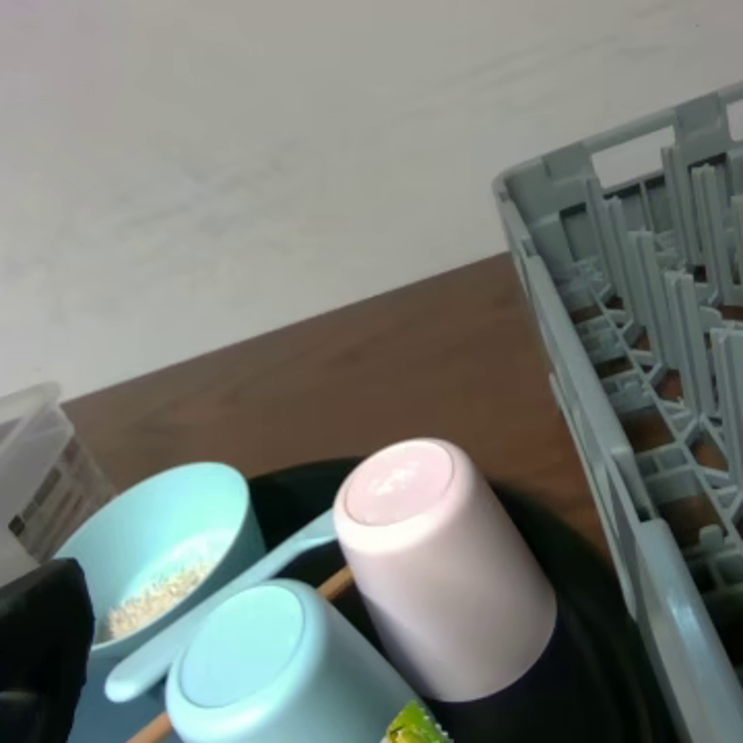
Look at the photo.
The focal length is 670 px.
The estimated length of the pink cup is 0.103m.
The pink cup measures 0.064m across.
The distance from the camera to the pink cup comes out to 0.242m.
